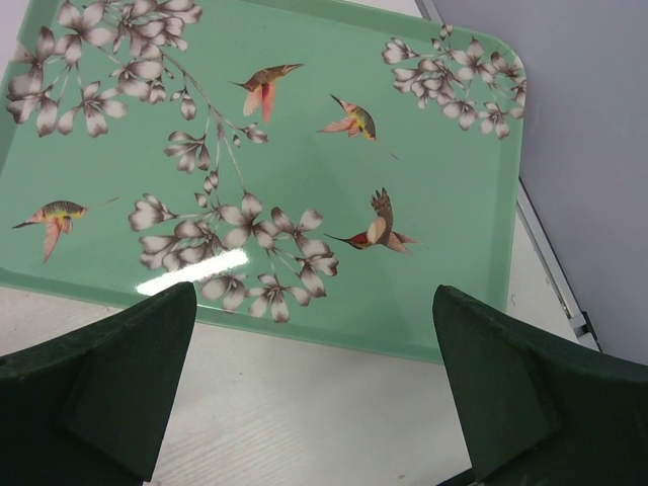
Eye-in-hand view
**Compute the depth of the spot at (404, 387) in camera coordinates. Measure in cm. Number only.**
33.2

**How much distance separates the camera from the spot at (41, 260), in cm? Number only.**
32.1

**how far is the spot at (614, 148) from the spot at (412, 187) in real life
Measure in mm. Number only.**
158

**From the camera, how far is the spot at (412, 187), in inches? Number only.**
14.1

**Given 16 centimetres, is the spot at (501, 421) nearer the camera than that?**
yes

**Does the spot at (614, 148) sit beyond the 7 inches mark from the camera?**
yes

